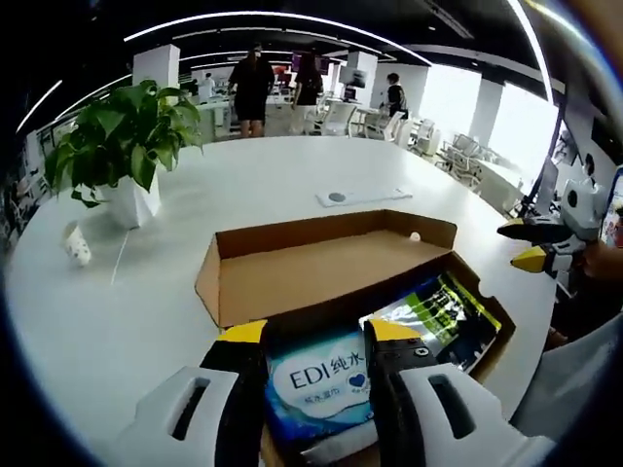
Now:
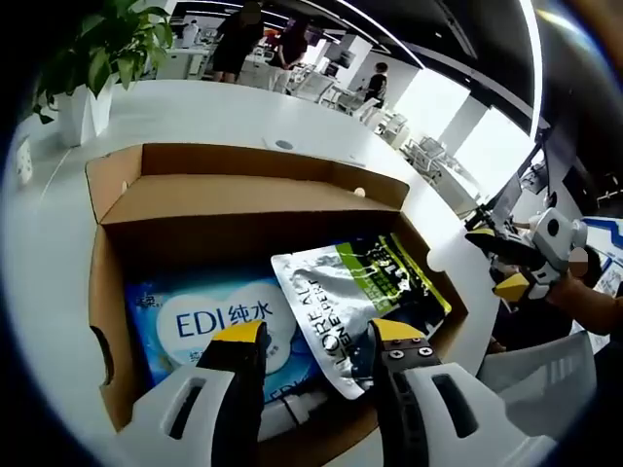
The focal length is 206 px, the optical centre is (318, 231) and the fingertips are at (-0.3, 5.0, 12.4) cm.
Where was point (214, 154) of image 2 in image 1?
[281, 230]
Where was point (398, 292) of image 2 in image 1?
[455, 322]
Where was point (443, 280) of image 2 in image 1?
[493, 303]
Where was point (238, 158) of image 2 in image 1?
[303, 229]
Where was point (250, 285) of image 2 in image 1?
[342, 340]
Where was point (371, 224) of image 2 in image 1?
[430, 270]
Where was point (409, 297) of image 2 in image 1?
[466, 326]
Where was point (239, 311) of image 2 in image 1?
[339, 362]
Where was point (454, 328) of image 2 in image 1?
[504, 343]
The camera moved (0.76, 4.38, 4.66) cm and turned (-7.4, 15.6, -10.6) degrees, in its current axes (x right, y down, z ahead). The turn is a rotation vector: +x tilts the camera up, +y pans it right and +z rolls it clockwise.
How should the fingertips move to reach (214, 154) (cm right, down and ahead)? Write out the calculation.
Match in image 1: (281, 230)
Lens distortion: too large to triangulate
Depth by eye ≈ 22.5 cm
Right of the camera ≈ -13.3 cm
Down from the camera ≈ -9.9 cm
Offset = (right, down, depth) - fingertips = (-13.3, -9.9, 22.5) - (-0.3, 5.0, 12.4) = (-13.0, -14.9, 10.1) cm
Between the fingers? no
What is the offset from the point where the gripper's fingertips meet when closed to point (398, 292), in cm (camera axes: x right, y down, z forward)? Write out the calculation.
Match in image 1: (455, 322)
Lens distortion: too large to triangulate
Depth by eye ≈ 17.6 cm
Right of the camera ≈ 7.4 cm
Down from the camera ≈ 5.7 cm
Offset = (right, down, depth) - fingertips = (7.4, 5.7, 17.6) - (-0.3, 5.0, 12.4) = (7.7, 0.7, 5.2) cm
Between the fingers? no
